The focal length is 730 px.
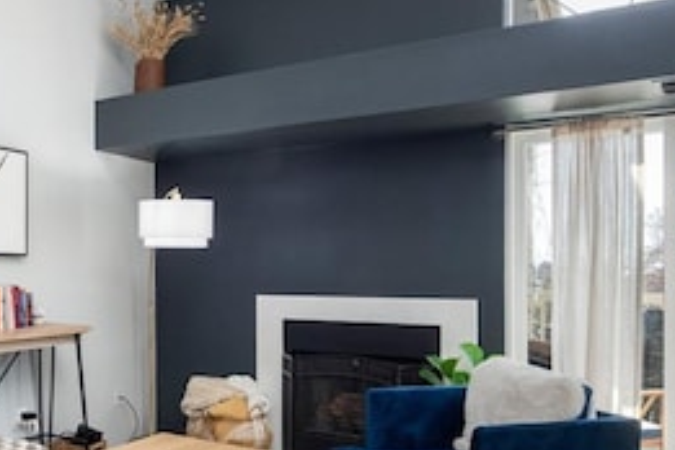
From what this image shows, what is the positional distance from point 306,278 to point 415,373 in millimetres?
872

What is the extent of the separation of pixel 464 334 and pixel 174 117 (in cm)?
204

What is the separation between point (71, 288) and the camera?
4.23 meters

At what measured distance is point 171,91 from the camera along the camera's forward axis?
13.9ft

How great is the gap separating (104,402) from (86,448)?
2.40 ft

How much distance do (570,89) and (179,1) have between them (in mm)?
2851

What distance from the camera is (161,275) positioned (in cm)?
502

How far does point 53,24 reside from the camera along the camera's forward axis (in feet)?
13.7

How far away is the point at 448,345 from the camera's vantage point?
4.22 metres

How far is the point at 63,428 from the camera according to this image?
4.06 m

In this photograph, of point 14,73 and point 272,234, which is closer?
point 14,73

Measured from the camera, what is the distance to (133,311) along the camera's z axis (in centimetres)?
477

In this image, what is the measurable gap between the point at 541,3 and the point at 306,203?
5.33 feet

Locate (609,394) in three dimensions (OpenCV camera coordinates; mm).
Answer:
(1279, 858, 3906)

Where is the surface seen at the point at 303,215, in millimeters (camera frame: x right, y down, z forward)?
(-247, -44, 4639)

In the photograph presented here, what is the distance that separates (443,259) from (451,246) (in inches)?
3.2

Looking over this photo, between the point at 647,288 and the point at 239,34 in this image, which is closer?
the point at 647,288

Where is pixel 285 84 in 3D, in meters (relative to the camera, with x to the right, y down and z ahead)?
(-0.30, -0.72, 3.90)

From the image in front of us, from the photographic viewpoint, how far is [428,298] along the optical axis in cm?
432

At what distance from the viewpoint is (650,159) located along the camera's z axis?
4080mm
